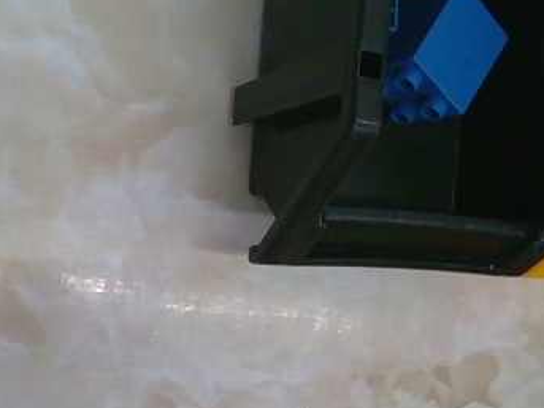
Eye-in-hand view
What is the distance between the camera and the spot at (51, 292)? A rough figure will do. around 20 centimetres
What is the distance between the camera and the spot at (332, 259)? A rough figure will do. around 22 centimetres
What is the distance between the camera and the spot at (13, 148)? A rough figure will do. around 20 centimetres
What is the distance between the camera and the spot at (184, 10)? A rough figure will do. around 23 centimetres
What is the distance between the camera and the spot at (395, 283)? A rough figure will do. around 27 centimetres
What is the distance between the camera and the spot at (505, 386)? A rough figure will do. around 31 centimetres
